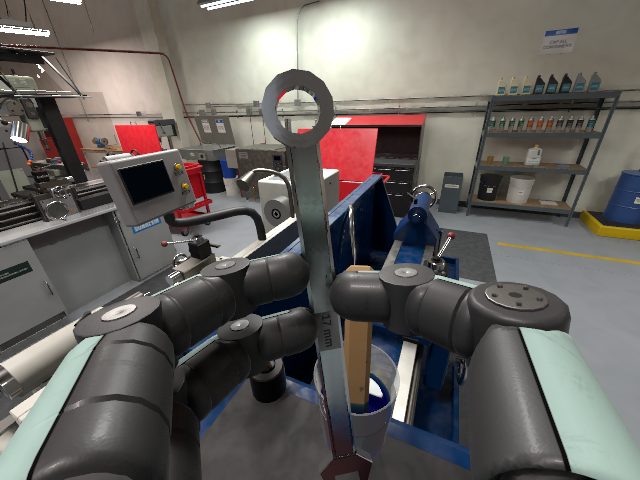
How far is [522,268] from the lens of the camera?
297.0 cm

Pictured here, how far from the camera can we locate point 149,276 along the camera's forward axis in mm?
3060

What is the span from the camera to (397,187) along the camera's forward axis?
13.791 ft

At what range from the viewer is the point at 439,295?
0.333ft

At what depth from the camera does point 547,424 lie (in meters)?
0.05

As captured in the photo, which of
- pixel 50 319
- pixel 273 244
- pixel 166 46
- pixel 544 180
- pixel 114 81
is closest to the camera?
pixel 273 244

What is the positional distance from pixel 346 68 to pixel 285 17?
1387 millimetres

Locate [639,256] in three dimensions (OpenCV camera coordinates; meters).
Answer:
(3.649, 0.188, 3.115)

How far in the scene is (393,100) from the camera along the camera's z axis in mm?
4525

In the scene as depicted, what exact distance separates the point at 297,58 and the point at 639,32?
14.849 feet

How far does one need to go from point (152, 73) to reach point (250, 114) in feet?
8.34

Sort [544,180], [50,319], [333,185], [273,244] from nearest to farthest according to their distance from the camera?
[273,244]
[333,185]
[50,319]
[544,180]

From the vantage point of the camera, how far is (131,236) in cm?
277.2

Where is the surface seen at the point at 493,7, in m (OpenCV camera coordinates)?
(2.288, -3.066, 3.597)

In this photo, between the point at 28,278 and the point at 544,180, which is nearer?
the point at 28,278

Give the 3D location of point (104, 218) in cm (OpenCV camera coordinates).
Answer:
(-211.2, -21.1, 267.3)

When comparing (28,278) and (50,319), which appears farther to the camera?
(50,319)

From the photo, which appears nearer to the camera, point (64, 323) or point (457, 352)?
point (457, 352)

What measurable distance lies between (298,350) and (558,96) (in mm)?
4754

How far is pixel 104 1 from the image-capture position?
6061 mm

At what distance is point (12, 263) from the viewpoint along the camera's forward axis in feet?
6.61

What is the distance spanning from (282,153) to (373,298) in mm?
4860

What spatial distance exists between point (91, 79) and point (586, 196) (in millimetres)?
11101
